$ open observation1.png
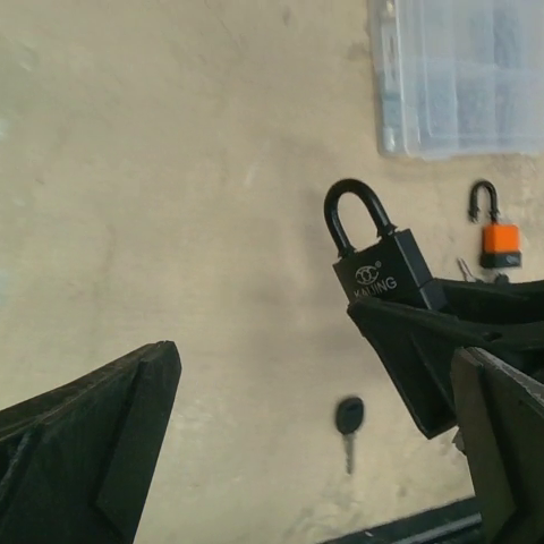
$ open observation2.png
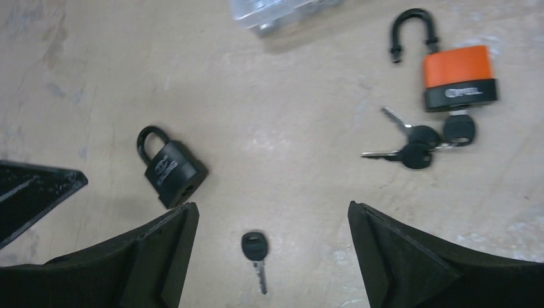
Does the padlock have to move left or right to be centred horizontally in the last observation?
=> right
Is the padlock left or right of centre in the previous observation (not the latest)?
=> right
